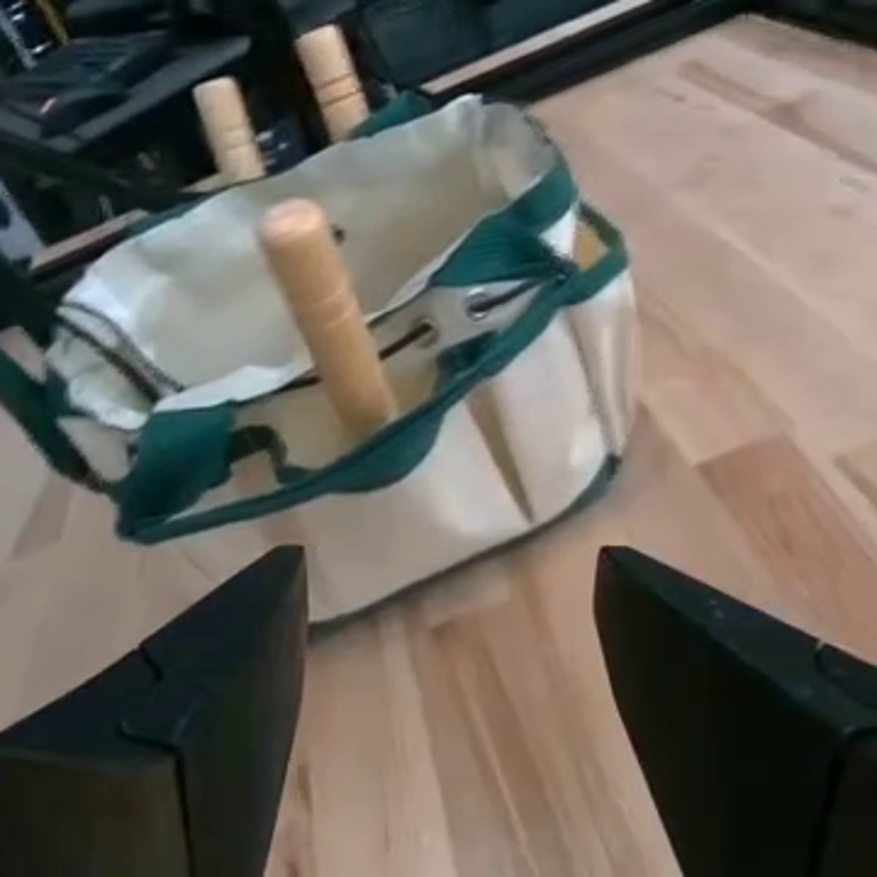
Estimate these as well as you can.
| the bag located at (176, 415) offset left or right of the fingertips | left: 7.4 centimeters |
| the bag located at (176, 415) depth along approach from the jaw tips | 12.3 centimeters |
